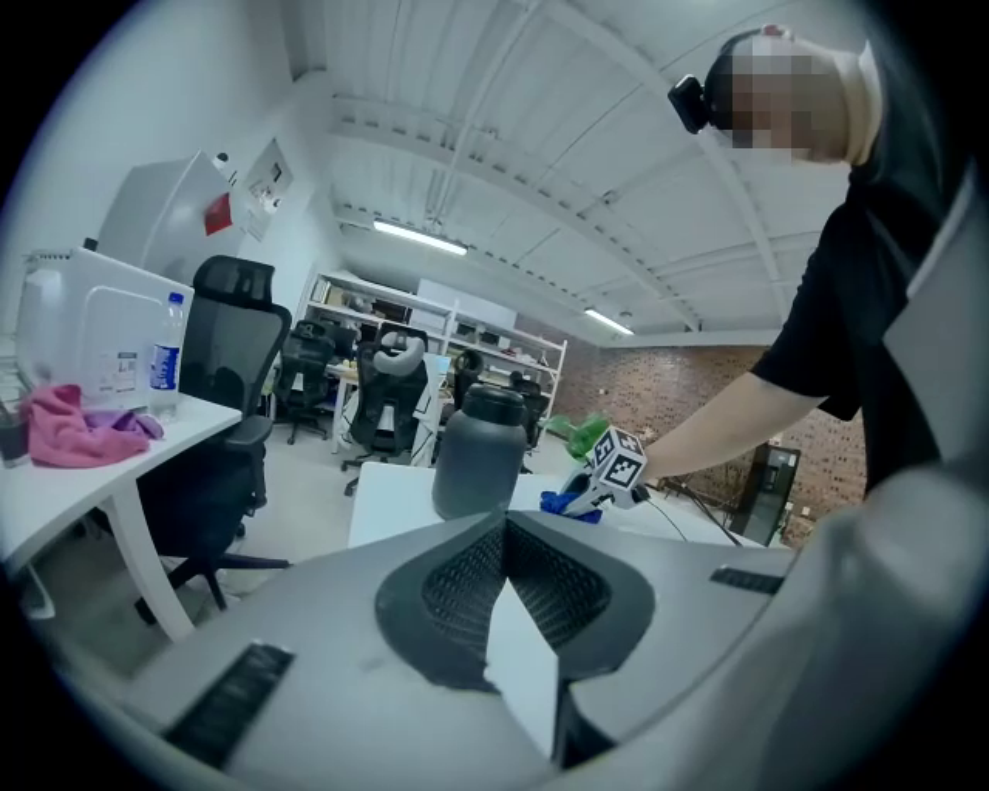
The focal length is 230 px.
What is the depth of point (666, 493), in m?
2.896
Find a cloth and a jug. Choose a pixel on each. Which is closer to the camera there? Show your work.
Cloth: pixel (567, 505), depth ≈ 41.2 cm
Jug: pixel (479, 453), depth ≈ 32.8 cm
Compare the depths: 32.8 < 41.2
Closer: jug
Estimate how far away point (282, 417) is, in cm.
200.4
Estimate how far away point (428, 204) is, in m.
2.325
